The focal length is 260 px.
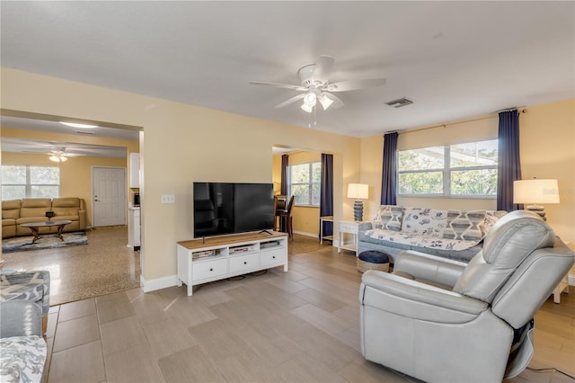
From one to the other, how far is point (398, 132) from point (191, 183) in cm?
409

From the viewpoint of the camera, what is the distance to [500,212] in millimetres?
3725

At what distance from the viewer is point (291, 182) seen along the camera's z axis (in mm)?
7871

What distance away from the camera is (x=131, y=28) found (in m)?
1.90

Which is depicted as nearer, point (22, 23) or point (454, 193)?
point (22, 23)

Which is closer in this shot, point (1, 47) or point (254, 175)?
point (1, 47)

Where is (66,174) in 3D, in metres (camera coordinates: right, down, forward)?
(-6.95, -0.52, 8.04)

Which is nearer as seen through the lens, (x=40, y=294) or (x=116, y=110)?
(x=40, y=294)

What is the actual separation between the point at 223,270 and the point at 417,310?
8.18 feet

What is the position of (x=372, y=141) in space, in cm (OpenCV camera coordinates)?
(190, -111, 572)

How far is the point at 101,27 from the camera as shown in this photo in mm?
1887

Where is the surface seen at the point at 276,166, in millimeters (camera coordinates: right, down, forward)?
(-367, -808, 8375)

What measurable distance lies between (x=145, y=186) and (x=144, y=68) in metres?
1.41

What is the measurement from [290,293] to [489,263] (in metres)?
2.20

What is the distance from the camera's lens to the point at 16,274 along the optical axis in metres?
2.22

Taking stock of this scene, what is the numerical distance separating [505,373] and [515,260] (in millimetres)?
709

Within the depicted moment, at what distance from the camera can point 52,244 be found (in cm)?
573

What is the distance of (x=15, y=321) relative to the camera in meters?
1.45

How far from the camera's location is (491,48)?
85.2 inches

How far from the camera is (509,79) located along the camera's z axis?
2.79 m

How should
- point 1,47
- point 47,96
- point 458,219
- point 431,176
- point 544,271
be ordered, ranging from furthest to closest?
1. point 431,176
2. point 458,219
3. point 47,96
4. point 1,47
5. point 544,271

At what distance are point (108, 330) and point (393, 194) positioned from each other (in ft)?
16.2

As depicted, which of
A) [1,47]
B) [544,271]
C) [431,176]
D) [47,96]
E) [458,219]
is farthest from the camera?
[431,176]
